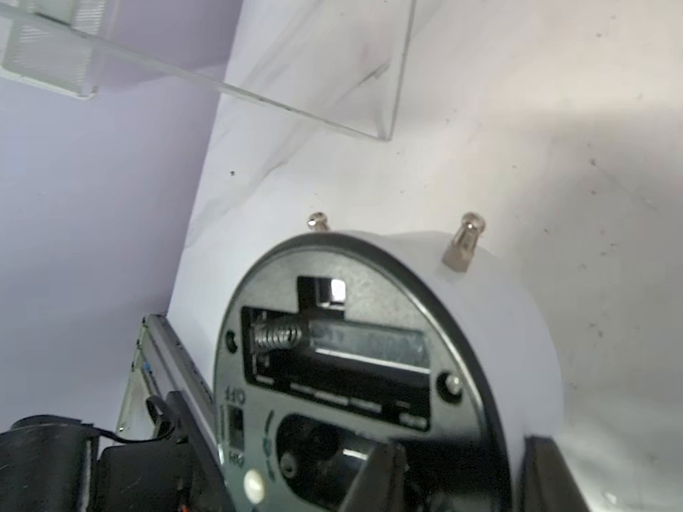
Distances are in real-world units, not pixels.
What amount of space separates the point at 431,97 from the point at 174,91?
52.7cm

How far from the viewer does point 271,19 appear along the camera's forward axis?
51.2 cm

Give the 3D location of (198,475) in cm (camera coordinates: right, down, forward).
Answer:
(-10.8, 16.4, 44.0)

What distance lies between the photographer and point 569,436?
0.509ft

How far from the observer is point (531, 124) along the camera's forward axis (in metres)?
0.183

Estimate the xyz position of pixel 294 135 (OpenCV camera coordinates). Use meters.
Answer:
(-0.037, -0.096, 0.407)

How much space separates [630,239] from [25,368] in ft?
2.417

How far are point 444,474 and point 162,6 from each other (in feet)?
2.325

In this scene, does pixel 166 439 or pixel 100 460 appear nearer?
pixel 100 460

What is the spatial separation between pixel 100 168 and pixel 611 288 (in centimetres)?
66.3

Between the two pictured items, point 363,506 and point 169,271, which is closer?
point 363,506

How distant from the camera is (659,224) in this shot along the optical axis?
0.433 feet

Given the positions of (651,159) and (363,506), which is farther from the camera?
(651,159)

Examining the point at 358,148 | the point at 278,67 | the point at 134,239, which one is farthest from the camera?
the point at 134,239

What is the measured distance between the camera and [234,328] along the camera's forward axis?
13.0cm

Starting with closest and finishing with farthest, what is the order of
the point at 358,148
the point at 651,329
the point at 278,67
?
1. the point at 651,329
2. the point at 358,148
3. the point at 278,67

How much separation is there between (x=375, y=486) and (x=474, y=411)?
0.067ft

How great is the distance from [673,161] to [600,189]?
0.090 feet

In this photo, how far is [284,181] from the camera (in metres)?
0.409

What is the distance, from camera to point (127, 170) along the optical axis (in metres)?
0.684

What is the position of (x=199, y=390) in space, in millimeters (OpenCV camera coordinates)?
(-128, 118, 518)

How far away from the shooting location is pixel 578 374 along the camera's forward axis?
6.07 inches

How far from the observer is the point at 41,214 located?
661mm
